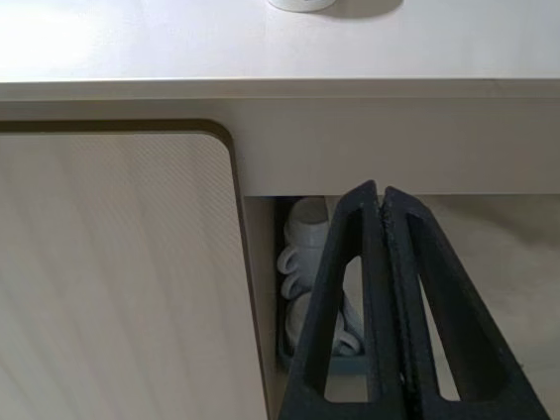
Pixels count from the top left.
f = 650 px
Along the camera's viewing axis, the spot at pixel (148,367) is 0.628 m out.
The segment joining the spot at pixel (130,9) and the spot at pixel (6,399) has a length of 0.432 m.
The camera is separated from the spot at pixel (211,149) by 0.436 m.
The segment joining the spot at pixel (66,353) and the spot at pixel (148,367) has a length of 0.076 m.
